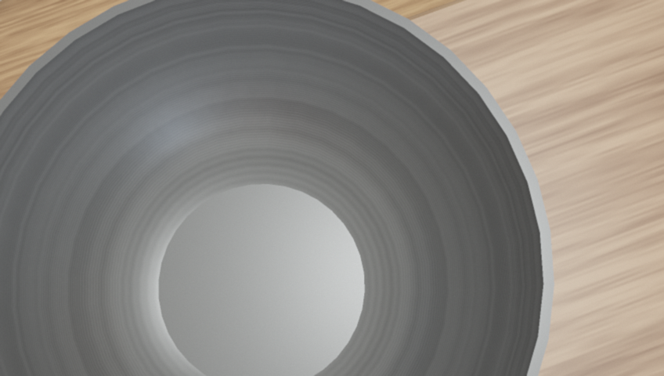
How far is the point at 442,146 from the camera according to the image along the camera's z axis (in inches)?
13.17

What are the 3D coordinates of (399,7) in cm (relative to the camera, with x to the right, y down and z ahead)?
(8.4, -22.3, 128.7)

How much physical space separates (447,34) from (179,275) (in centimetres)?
12.8

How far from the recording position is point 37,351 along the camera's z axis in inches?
12.91

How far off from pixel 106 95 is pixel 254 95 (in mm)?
49

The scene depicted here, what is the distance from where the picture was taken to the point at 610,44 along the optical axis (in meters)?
0.375

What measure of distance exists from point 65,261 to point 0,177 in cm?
4.0

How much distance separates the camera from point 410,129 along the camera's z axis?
1.119ft

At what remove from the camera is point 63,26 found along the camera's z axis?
1288 millimetres

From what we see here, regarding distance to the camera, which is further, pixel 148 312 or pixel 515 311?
pixel 148 312

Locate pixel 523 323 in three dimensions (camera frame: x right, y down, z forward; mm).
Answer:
(56, 40, 305)

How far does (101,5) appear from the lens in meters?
1.292

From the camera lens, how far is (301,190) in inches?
14.30

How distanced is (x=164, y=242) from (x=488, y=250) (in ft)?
0.369

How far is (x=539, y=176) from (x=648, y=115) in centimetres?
4.5

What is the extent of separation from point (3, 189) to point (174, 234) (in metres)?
0.064

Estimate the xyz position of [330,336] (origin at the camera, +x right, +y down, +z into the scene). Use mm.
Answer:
(0, 51, 355)

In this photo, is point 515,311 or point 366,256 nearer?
point 515,311

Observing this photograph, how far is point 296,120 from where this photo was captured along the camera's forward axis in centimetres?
35.7

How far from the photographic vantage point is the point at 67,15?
129.0cm
